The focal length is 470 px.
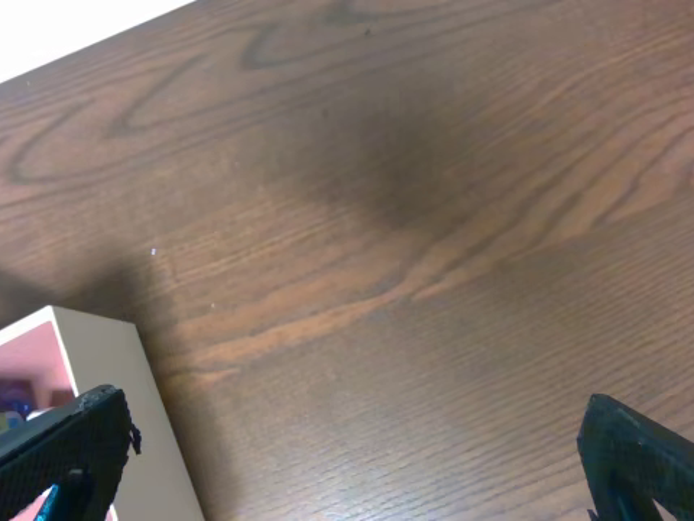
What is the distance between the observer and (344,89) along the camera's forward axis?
40.4 centimetres

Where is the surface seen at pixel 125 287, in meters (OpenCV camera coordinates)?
(-0.181, 0.022, 0.383)

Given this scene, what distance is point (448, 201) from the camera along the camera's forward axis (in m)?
0.36

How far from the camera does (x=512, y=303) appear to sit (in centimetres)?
33.9

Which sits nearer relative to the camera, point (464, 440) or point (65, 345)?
point (65, 345)

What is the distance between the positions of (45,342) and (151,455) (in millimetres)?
105

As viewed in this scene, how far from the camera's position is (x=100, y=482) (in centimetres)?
8.7

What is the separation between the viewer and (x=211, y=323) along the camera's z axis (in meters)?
0.36

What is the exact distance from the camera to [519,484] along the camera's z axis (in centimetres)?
30.8

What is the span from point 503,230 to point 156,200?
28.6 cm

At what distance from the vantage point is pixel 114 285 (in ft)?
1.26

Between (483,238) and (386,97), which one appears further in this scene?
(386,97)

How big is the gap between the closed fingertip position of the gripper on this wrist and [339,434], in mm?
252

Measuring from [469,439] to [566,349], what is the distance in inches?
3.62

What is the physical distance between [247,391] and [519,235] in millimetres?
233

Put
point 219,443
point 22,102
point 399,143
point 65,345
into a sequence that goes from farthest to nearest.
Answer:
point 22,102
point 399,143
point 219,443
point 65,345

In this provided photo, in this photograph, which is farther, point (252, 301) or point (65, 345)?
point (252, 301)

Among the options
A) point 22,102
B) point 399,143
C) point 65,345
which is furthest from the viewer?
point 22,102

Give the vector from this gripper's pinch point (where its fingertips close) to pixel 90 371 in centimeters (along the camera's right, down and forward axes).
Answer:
(-15.8, 3.4, 19.3)

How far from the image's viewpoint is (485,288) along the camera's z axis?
0.34 metres

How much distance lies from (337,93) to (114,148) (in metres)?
0.21

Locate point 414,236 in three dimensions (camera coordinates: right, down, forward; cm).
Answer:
(5.2, -1.8, 36.1)

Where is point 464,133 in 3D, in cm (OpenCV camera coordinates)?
(9.6, -10.2, 37.8)

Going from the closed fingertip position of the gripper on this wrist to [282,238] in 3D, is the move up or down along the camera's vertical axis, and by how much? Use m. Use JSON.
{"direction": "up", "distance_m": 0.052}

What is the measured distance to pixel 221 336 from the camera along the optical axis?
36.1 centimetres

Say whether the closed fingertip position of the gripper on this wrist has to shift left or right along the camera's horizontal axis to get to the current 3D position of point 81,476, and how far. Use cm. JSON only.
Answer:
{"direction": "left", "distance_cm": 4.8}
